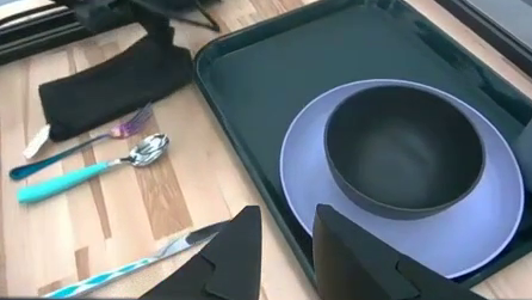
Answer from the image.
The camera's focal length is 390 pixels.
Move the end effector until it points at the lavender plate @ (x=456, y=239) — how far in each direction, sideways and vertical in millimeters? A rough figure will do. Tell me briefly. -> Jog 197 mm to the right and 161 mm down.
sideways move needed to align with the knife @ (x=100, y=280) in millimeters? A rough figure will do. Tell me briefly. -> It's 165 mm to the left.
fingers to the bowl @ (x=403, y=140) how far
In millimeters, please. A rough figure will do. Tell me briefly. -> 359 mm, roughly.
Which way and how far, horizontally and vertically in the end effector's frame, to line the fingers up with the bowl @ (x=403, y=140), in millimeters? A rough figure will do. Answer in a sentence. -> It's 160 mm to the right and 81 mm down in the gripper's frame.
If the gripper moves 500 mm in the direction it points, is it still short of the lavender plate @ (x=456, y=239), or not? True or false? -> false
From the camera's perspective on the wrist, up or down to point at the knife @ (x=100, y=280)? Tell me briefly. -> That's a move down.
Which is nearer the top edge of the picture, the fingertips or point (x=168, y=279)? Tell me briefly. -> The fingertips are nearer the top of the picture than point (x=168, y=279).
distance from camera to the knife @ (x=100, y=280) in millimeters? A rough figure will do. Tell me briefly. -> Estimated at 403 mm.
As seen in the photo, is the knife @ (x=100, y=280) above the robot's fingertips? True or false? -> False.
